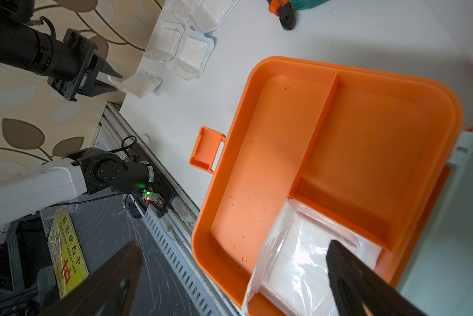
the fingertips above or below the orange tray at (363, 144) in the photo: below
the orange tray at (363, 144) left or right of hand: right
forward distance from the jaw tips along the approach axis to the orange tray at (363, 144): 7.9 cm
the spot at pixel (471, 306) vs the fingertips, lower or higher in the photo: lower
